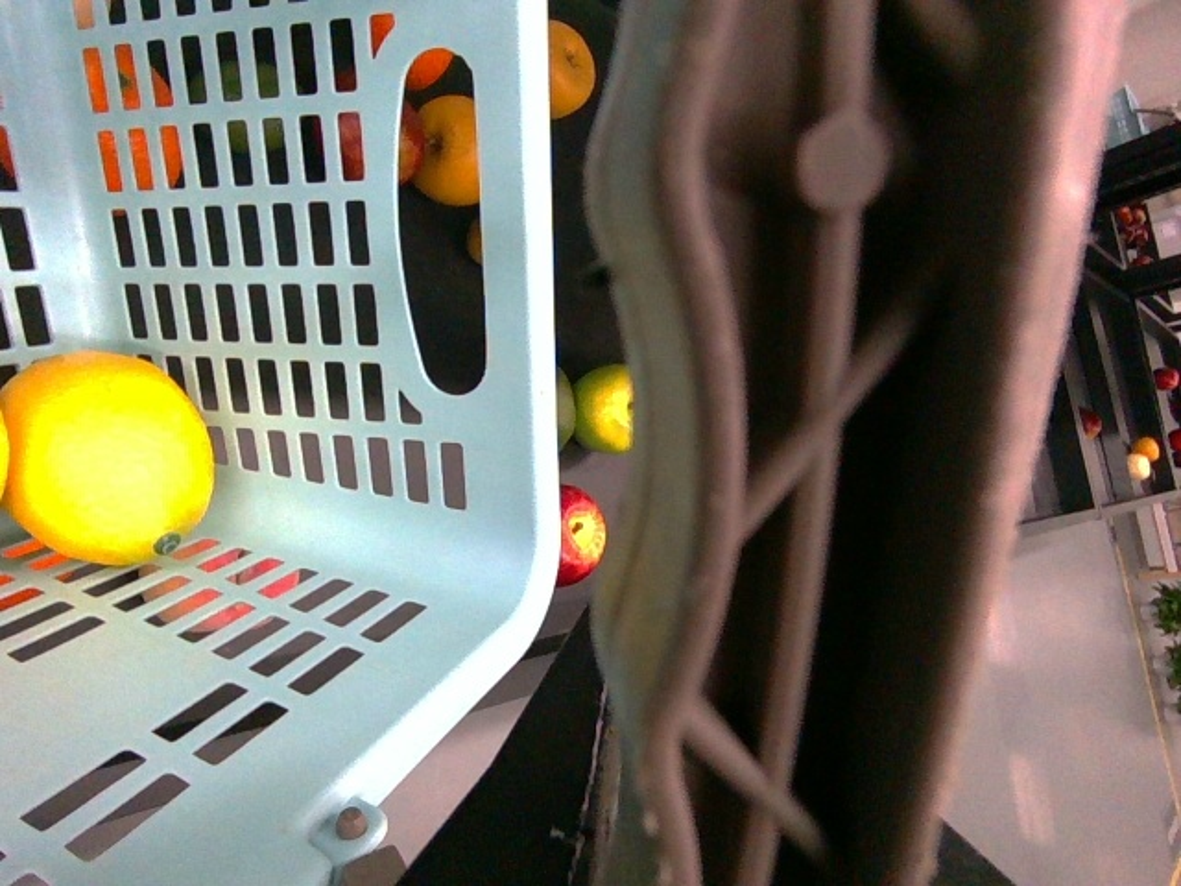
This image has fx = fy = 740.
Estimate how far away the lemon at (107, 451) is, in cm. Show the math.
Physical size ~ 7.6 cm
Endpoints: (107, 353), (107, 565)
Apparent size = 565 - 353 = 212 px
Depth = focal length * physical size / apparent size = 740 * 7.6 / 212 = 26.5 cm
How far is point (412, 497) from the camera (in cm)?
26.5
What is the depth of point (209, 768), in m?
0.177
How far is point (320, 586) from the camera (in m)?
0.255
